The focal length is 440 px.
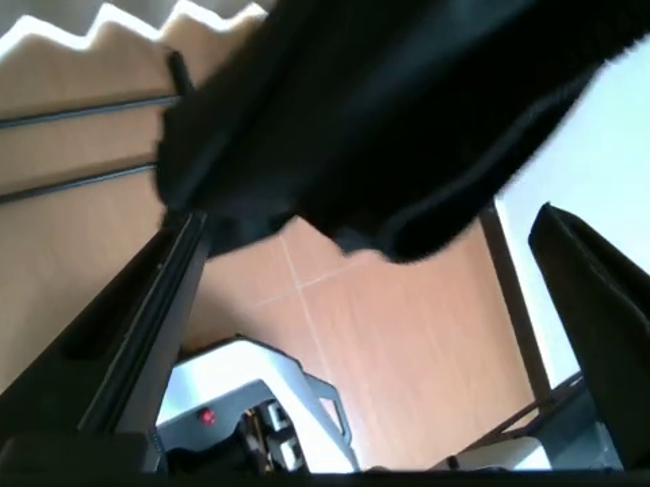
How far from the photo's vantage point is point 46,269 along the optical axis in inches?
40.26

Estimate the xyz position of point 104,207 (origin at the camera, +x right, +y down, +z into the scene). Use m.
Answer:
(-0.533, -0.088, 1.098)

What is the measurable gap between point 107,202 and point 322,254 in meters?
0.61

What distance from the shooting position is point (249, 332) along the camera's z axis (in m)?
1.23

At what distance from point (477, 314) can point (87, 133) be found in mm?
1371

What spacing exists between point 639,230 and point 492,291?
21.54 inches

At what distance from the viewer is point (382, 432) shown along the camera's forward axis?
4.511ft

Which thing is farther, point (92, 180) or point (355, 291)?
point (355, 291)

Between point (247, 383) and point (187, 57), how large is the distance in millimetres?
894

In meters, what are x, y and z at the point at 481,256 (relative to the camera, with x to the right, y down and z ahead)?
(0.601, 0.047, 1.697)

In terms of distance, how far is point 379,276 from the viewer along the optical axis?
1463 millimetres

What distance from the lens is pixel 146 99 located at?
1.17 metres

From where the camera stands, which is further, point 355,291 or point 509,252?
point 509,252

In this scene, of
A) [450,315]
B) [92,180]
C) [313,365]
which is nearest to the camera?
[92,180]

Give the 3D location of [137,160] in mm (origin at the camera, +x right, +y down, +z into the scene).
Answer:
(-475, -213, 1146)

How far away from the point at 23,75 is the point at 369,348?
3.805 ft

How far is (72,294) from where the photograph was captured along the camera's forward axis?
103.9cm

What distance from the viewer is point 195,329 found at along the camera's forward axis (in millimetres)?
1166

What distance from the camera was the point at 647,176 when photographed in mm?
1222

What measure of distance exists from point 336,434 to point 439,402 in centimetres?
62.9

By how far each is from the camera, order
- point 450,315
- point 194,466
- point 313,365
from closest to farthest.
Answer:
point 194,466, point 313,365, point 450,315

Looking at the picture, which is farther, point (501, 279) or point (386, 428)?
point (501, 279)

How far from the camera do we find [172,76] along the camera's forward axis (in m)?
1.21
